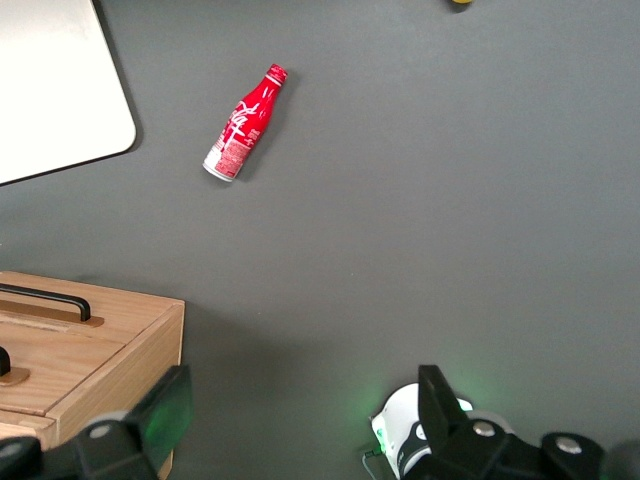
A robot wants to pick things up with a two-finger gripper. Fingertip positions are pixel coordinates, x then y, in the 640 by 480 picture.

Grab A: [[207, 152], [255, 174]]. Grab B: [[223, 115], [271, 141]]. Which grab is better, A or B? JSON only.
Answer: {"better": "B", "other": "off_balance"}

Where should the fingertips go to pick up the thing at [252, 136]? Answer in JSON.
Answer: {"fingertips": [[230, 110], [269, 136]]}

